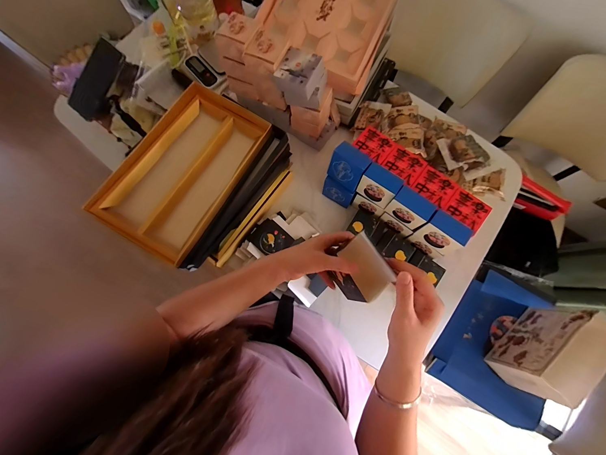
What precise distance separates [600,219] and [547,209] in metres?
0.496

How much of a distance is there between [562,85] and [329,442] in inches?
58.26

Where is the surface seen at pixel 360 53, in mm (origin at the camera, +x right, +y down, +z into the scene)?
(160, -482, 704)

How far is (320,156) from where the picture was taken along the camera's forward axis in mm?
786

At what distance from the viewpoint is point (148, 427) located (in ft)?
0.543

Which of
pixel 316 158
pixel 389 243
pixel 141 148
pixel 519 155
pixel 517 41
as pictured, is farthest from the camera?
pixel 519 155

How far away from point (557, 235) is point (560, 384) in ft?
1.897

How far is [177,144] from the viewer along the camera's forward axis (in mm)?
625

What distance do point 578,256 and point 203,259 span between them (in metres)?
1.554

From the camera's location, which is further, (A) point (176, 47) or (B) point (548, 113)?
(B) point (548, 113)

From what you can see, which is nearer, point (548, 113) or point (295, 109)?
point (295, 109)

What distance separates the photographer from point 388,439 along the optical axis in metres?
0.345

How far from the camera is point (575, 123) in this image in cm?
100.8

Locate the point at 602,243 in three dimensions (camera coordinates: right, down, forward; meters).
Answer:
(1.384, 0.076, 1.178)

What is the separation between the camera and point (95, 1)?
1138 mm

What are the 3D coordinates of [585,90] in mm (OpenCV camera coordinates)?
(1068, -517, 965)

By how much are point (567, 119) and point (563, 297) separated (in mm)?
779

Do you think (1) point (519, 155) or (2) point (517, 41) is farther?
(1) point (519, 155)

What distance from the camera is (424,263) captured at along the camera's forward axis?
65.3 cm

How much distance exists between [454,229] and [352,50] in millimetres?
548

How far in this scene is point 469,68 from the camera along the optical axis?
3.419ft

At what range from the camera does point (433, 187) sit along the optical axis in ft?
1.923

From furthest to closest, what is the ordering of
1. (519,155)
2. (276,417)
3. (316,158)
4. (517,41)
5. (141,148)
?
1. (519,155)
2. (517,41)
3. (316,158)
4. (141,148)
5. (276,417)
